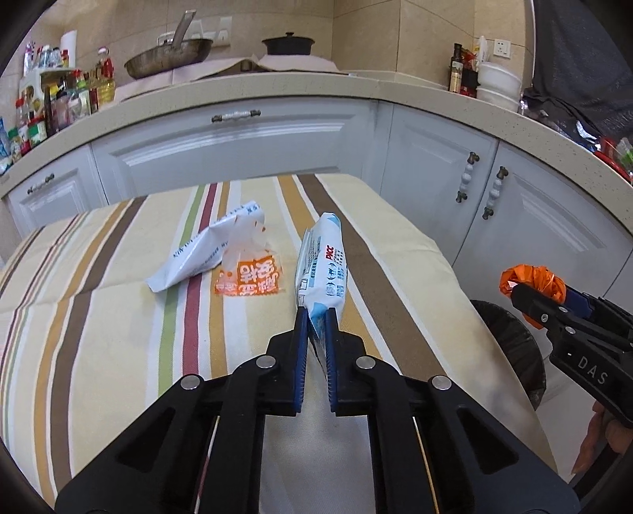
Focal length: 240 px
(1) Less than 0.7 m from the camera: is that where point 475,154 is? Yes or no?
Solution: Yes.
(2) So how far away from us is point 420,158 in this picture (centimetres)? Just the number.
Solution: 56.1
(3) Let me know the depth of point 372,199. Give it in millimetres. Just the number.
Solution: 330
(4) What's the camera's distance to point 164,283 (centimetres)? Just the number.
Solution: 16.0
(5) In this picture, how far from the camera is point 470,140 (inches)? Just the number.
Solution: 15.9
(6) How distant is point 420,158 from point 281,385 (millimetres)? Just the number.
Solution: 636
